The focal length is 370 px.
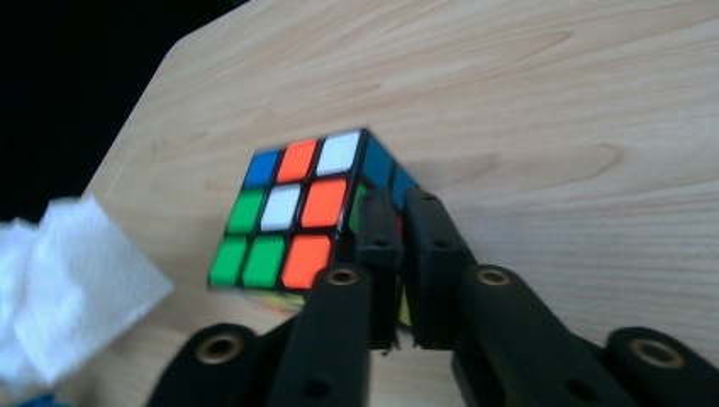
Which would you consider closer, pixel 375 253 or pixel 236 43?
pixel 375 253

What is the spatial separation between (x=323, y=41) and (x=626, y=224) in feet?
0.778

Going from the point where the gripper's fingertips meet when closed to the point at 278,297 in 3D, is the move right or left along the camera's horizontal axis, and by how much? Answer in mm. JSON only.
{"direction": "left", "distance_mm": 32}

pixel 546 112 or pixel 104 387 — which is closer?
pixel 546 112

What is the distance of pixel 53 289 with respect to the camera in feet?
0.465

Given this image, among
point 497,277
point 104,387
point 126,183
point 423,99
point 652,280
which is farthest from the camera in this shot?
point 126,183

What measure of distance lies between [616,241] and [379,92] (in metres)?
0.142

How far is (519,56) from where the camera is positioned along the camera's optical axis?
0.167 metres

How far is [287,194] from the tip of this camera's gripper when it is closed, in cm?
3.2

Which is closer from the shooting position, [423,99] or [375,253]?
[375,253]

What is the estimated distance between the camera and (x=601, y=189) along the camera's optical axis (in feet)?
0.401

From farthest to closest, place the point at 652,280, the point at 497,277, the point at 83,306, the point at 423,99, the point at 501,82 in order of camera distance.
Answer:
the point at 423,99
the point at 501,82
the point at 83,306
the point at 652,280
the point at 497,277

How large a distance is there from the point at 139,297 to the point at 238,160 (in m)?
0.134

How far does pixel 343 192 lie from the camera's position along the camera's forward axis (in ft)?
0.308

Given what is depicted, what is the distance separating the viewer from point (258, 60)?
0.329 m

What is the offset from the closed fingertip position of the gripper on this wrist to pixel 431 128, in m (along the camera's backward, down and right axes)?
(-0.065, -0.045, 0.026)

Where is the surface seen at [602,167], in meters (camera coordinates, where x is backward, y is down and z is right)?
(-0.125, -0.013, 0.084)

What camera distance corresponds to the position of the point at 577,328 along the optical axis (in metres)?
0.109

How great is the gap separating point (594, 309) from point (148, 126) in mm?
452

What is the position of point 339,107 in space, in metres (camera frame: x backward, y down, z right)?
(-0.226, -0.059, -0.011)

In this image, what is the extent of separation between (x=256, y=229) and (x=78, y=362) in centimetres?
10.0

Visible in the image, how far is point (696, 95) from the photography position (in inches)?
4.70

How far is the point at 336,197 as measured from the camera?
0.313 feet

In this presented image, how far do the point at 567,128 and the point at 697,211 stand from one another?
4.9cm

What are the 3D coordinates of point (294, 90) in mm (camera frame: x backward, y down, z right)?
(-268, -83, -46)

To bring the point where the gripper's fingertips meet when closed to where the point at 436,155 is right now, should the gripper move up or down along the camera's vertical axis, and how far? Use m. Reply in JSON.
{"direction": "up", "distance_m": 0.031}

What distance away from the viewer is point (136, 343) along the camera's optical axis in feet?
0.758
